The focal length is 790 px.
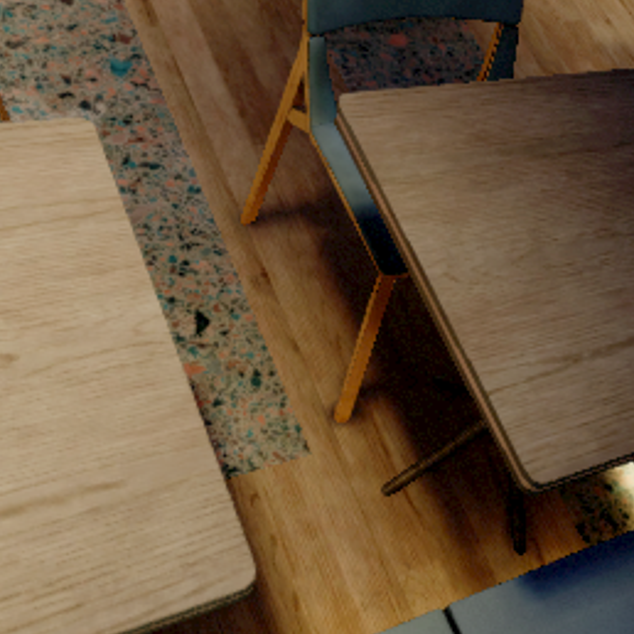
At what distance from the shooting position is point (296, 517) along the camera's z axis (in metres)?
1.62

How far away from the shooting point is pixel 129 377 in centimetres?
89

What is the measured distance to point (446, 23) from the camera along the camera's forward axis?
2.65 m

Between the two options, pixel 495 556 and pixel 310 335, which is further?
pixel 310 335

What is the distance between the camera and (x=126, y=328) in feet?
3.04

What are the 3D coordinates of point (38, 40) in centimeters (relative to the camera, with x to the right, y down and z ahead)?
(-68, -68, 233)

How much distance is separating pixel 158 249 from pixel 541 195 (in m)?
1.08

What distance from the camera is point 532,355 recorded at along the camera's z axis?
3.16ft

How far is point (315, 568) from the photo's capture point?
1.55 m

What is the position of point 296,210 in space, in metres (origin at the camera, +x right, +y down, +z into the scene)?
(-0.04, -0.26, 2.11)

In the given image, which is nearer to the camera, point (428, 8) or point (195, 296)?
point (428, 8)

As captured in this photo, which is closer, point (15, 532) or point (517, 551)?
point (15, 532)

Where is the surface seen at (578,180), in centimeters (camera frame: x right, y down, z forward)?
(39, -20, 116)

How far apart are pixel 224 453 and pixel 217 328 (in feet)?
1.03

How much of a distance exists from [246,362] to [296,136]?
0.73 metres

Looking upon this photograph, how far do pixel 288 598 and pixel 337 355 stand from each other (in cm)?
58

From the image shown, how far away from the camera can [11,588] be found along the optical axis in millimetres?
748

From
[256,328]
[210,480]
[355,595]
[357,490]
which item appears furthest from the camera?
[256,328]

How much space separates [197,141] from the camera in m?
2.20

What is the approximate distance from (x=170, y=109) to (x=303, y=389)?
883mm

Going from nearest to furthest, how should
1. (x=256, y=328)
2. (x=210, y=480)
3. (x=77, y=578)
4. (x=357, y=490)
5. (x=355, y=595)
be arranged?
1. (x=77, y=578)
2. (x=210, y=480)
3. (x=355, y=595)
4. (x=357, y=490)
5. (x=256, y=328)

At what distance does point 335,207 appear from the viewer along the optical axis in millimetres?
2129

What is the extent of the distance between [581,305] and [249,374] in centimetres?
94
